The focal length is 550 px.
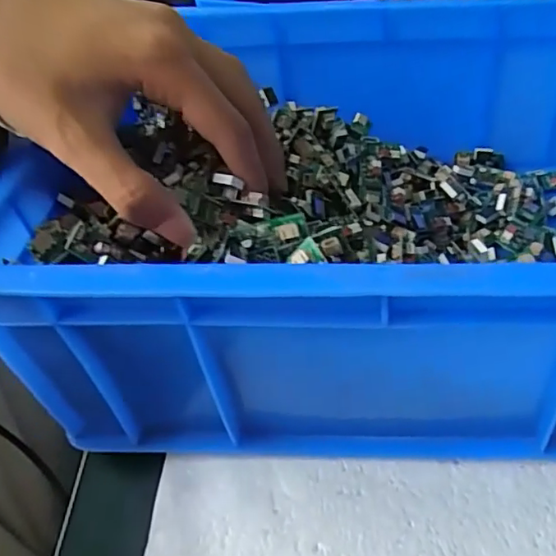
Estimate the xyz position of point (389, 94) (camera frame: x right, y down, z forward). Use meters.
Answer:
(0.084, -0.134, 0.393)

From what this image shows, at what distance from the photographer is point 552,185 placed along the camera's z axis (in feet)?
1.235

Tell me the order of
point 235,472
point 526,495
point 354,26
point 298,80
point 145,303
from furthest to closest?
point 298,80 → point 354,26 → point 235,472 → point 526,495 → point 145,303

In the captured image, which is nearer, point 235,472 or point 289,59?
point 235,472

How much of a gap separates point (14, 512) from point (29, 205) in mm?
193

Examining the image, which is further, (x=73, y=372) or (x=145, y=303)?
(x=73, y=372)

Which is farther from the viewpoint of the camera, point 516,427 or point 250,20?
point 250,20

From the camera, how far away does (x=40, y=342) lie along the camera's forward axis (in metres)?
0.236

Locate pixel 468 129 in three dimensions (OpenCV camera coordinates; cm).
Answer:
(14.6, -11.3, 40.0)

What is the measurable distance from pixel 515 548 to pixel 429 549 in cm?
3.8

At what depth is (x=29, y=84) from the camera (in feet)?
0.735

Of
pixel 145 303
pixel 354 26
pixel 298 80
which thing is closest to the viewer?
pixel 145 303

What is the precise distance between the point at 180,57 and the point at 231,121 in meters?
0.033

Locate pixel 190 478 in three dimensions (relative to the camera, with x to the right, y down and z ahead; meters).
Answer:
(-0.040, 0.098, 0.279)

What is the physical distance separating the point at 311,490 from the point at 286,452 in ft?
0.073

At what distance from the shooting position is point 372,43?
365mm

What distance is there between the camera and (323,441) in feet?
0.894

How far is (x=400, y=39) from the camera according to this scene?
357mm

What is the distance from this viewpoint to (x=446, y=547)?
0.779ft

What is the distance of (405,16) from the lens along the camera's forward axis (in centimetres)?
34.5

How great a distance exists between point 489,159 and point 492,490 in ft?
0.822

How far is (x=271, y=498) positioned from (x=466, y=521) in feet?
0.299

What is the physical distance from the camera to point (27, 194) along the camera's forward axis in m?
0.259
